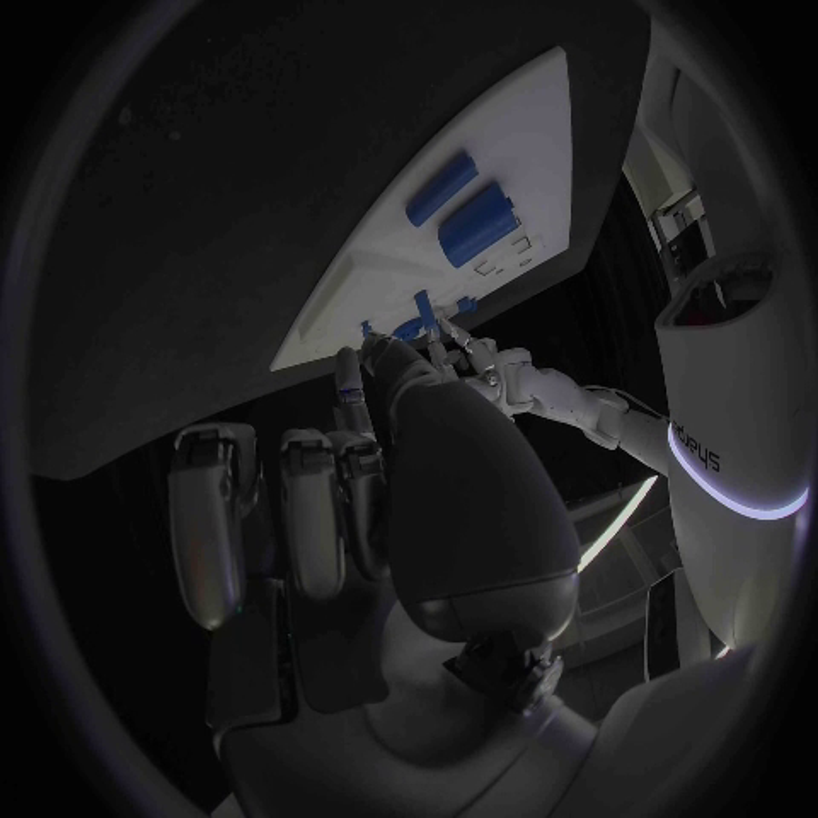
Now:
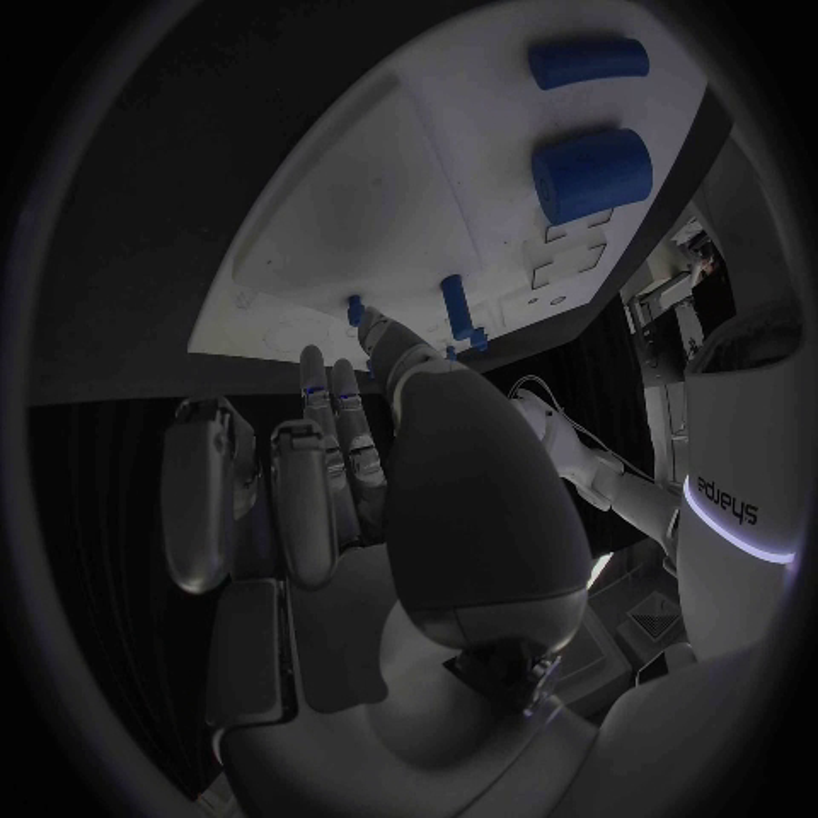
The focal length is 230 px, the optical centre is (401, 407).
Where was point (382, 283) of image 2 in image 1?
[374, 312]
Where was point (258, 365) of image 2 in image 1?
[308, 365]
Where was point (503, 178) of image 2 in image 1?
[421, 247]
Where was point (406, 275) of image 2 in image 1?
[386, 304]
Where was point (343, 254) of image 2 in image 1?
[347, 315]
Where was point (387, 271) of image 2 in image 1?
[374, 308]
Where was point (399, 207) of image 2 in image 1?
[367, 292]
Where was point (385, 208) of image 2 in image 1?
[360, 296]
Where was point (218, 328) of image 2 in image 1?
[284, 358]
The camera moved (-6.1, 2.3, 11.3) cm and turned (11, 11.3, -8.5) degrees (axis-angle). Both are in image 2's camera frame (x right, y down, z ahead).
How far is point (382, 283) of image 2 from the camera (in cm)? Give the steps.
In image 1: (374, 312)
Lens distortion: too large to triangulate
Depth by eye ≈ 15.2 cm
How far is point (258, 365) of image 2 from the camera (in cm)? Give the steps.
In image 1: (308, 365)
Lens distortion: too large to triangulate
Depth by eye ≈ 24.4 cm
